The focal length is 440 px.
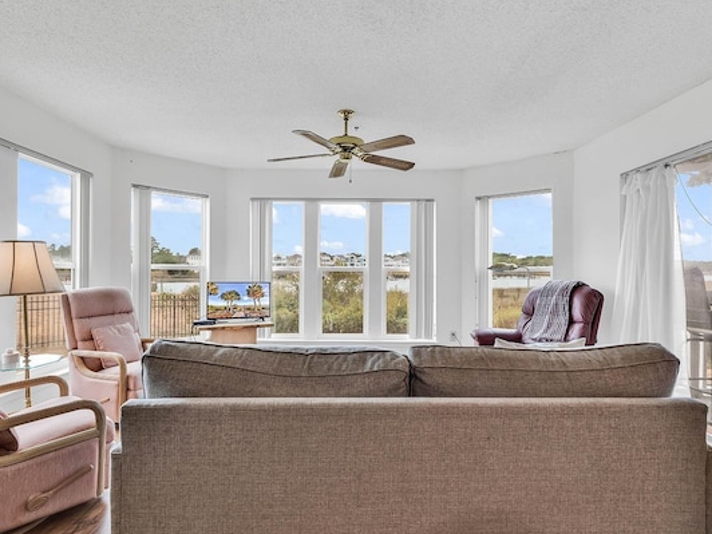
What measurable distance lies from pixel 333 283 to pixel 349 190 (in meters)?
1.18

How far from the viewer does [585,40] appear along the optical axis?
8.00 ft

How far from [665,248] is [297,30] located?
3106 mm

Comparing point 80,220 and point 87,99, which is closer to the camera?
point 87,99

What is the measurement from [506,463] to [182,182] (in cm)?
477

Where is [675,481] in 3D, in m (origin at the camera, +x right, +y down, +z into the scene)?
(0.88, 0.59, 1.25)

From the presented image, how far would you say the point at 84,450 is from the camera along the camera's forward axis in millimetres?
1952

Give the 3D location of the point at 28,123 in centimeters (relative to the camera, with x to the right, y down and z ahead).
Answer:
(-253, -110, 330)

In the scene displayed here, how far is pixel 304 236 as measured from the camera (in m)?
5.57

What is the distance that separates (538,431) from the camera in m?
1.25

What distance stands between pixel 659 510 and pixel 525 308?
3206 millimetres

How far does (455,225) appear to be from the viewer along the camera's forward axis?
553 cm

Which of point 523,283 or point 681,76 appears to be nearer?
point 681,76

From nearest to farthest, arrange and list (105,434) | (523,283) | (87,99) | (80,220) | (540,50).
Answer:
(105,434) → (540,50) → (87,99) → (80,220) → (523,283)

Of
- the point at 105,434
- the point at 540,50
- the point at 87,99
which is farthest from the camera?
the point at 87,99

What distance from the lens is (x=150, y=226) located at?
484 centimetres

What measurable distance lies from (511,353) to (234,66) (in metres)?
2.35

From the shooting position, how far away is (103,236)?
4.33 metres

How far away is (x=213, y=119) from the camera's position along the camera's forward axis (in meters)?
3.66

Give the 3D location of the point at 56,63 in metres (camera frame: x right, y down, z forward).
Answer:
(-1.85, -1.26, 2.65)

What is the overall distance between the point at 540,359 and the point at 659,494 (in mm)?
457

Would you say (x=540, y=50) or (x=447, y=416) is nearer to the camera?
(x=447, y=416)

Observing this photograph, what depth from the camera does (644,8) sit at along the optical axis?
215 centimetres
